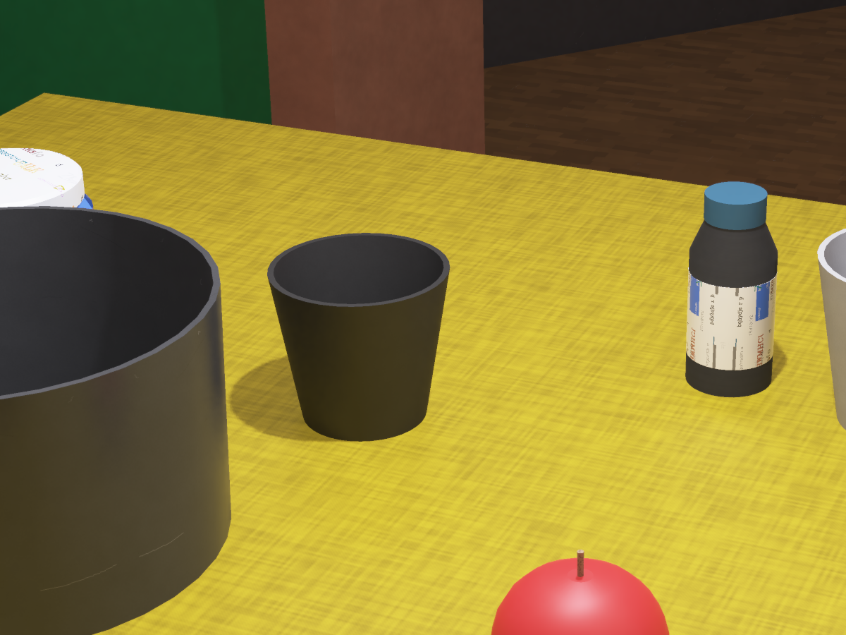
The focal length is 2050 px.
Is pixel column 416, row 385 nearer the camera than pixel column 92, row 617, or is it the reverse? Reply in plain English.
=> I'd say pixel column 92, row 617.
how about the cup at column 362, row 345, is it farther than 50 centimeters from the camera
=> yes
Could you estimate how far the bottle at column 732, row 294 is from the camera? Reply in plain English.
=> Roughly 98.6 centimeters.
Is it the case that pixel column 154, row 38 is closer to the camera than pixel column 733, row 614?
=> no
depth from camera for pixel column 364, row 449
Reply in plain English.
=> 97.1 centimeters or so.
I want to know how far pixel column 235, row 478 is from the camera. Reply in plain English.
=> About 95.0 centimeters from the camera.
